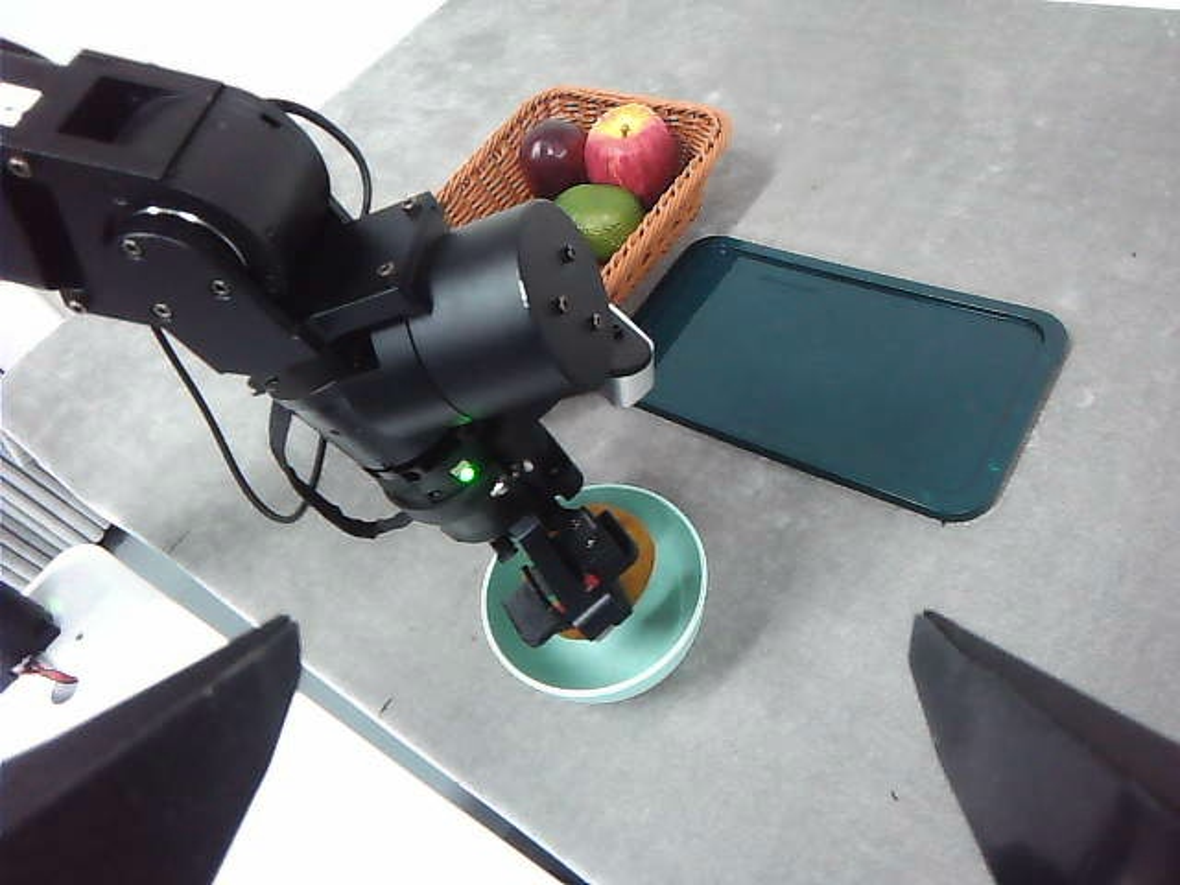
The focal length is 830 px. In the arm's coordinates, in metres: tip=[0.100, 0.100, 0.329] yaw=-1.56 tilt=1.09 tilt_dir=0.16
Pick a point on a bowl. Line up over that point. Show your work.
Bowl: at (673, 627)
Spot straight below the gripper: below the picture
Offset right in the picture ≈ -0.040 m
Offset up in the picture ≈ 0.146 m
Picture right, in the arm's axes = (cos(yaw), sin(yaw)) = (cos(-1.56), sin(-1.56)) = (0.011, -1.000)
Picture up, in the arm's axes = (-sin(yaw), cos(yaw)) = (1.000, 0.011)
Move = offset right × picture right + offset up × picture up = -0.040 × (0.011, -1.000) + 0.146 × (1.000, 0.011) = (0.146, 0.042) m
New position = tip + move = (0.100, 0.100) + (0.146, 0.042) = (0.246, 0.142) m
Distance to move = √(0.146² + 0.042²) = 0.152 m
Lined up already (within 0.02 m)? 0.152 ≥ 0.02, so no
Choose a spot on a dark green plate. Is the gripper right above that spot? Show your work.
Dark green plate: at (849, 378)
Spot straight below the gripper: below the picture
Offset right in the picture ≈ 0.077 m
Offset up in the picture ≈ 0.315 m
Picture right, in the arm's axes = (cos(yaw), sin(yaw)) = (cos(-1.56), sin(-1.56)) = (0.011, -1.000)
Picture up, in the arm's axes = (-sin(yaw), cos(yaw)) = (1.000, 0.011)
Move = offset right × picture right + offset up × picture up = 0.077 × (0.011, -1.000) + 0.315 × (1.000, 0.011) = (0.316, -0.074) m
New position = tip + move = (0.100, 0.100) + (0.316, -0.074) = (0.416, 0.026) m
Distance to move = √(0.316² + (-0.074)²) = 0.325 m
Lined up (within 0.02 m)? 0.325 ≥ 0.02, so no
